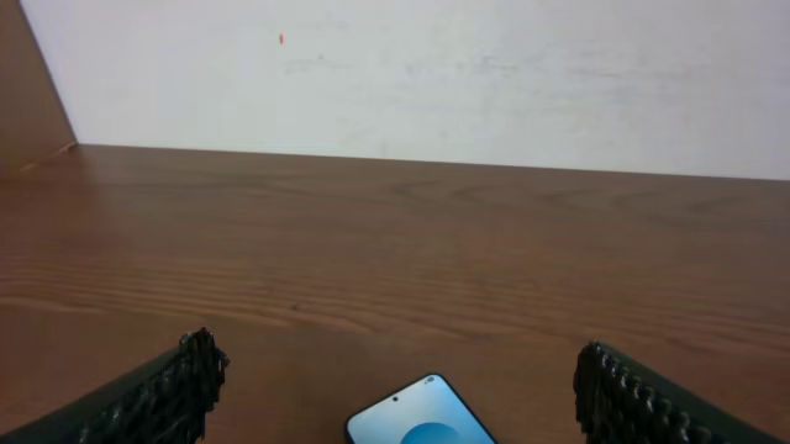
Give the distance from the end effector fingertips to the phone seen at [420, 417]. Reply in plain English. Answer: Straight-line range from the fingertips to the phone seen at [420, 417]: 7in.
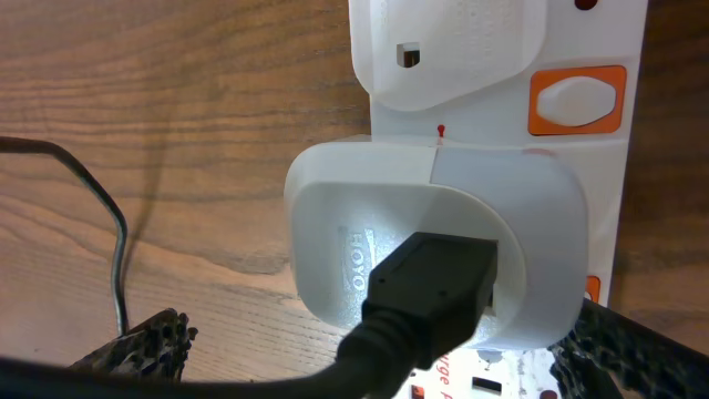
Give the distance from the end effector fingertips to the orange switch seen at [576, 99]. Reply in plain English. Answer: Straight-line range from the fingertips to the orange switch seen at [576, 99]: 3in.
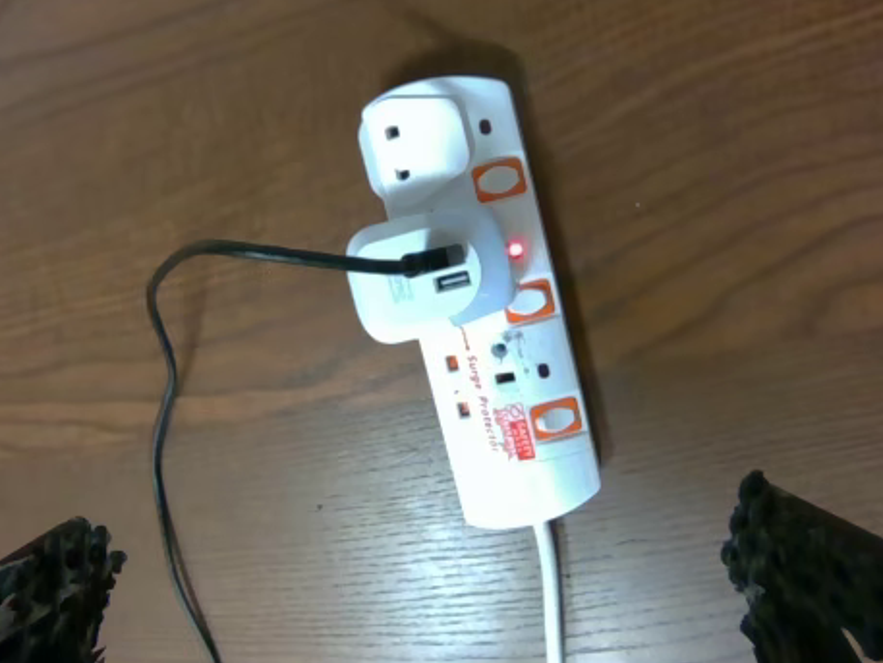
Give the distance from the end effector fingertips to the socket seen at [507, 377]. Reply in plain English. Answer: Straight-line range from the fingertips to the socket seen at [507, 377]: 8in.
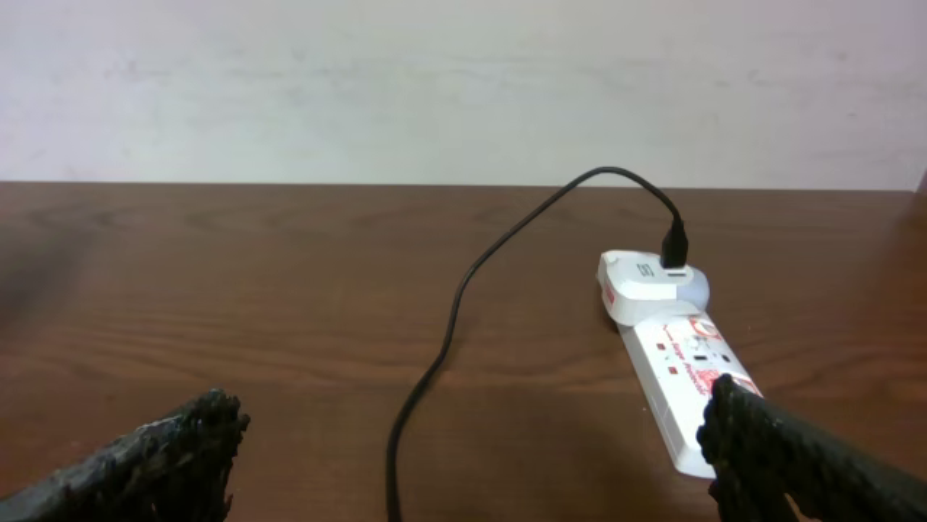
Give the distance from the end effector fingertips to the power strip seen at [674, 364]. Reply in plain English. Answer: Straight-line range from the fingertips to the power strip seen at [674, 364]: 9in.
